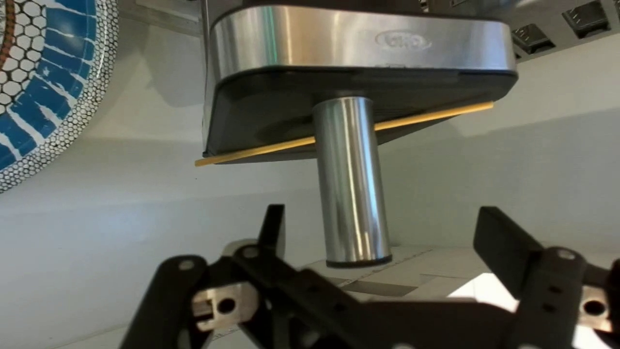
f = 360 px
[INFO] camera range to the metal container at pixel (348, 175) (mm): 168
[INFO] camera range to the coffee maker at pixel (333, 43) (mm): 155
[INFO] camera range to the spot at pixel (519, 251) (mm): 127
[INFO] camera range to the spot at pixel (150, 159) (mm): 513
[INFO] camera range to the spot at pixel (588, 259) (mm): 568
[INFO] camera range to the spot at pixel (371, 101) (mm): 182
